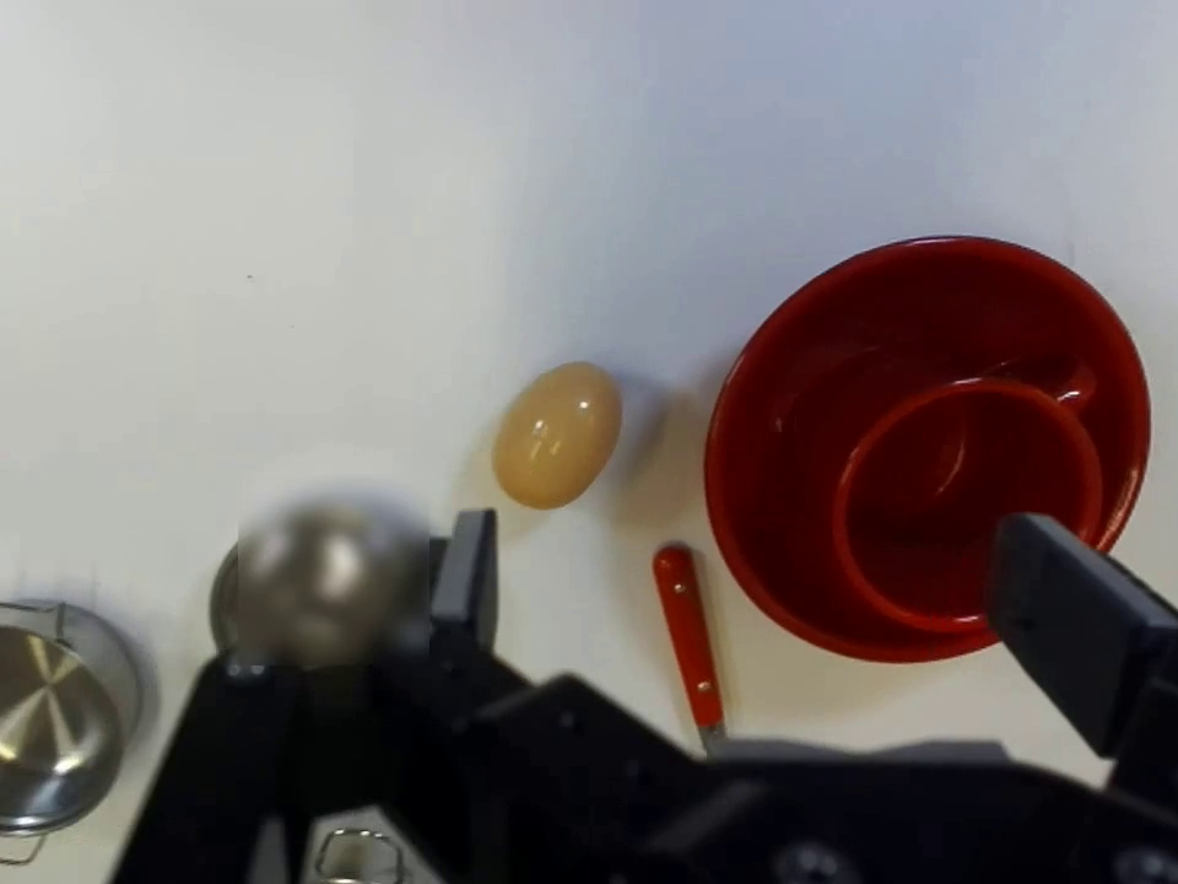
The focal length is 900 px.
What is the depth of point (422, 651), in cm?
11.2
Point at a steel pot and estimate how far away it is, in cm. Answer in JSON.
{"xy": [10, 704], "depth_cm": 40.5}
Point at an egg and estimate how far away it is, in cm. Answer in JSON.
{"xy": [555, 440], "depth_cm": 34.6}
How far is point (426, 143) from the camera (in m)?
0.352
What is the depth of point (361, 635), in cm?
37.3
